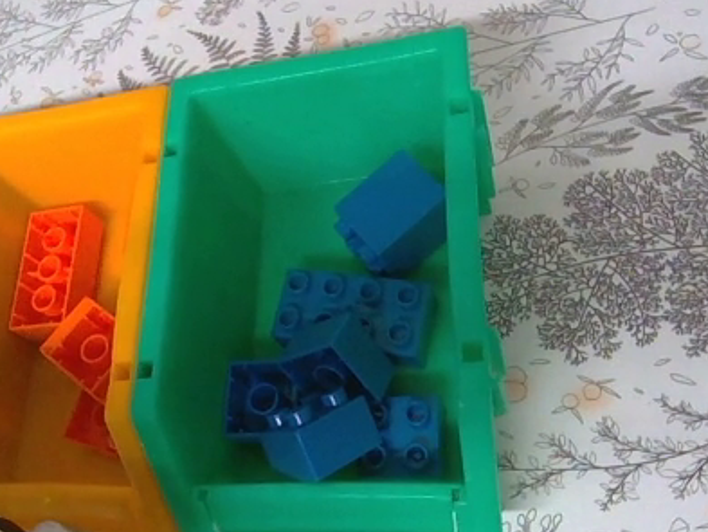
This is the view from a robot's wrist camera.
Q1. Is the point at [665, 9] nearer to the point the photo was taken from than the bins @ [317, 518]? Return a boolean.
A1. False

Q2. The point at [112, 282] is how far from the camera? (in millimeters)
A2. 353 millimeters.

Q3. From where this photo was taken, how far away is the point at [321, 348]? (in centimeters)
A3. 26.3 centimeters.

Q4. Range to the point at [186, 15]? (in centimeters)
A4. 42.2 centimeters.

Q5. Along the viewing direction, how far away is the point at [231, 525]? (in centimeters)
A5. 25.2 centimeters.

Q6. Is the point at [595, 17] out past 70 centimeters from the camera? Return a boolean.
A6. False

